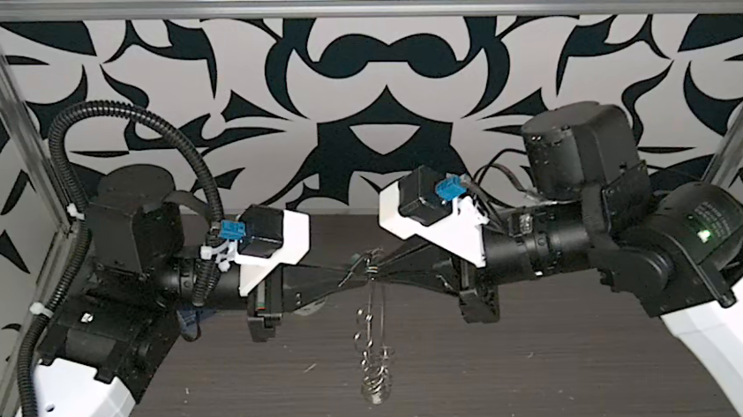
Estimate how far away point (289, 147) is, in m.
1.161
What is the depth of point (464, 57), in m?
1.045
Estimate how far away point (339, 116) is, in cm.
112.5
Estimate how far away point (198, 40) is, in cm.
100.7
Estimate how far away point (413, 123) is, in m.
1.128
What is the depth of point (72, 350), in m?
0.489
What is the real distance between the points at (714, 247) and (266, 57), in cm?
78.6
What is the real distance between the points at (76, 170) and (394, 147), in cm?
56.4
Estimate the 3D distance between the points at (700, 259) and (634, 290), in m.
0.043
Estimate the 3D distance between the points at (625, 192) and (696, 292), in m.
0.084
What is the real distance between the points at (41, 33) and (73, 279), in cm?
64.3
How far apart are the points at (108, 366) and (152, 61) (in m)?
0.693
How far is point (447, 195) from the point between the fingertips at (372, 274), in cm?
14.0
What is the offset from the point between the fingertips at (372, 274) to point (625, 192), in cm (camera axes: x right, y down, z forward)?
17.0, -5.5, -12.4
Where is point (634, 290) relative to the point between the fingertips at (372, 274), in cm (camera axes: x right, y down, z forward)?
16.7, 1.2, -14.5
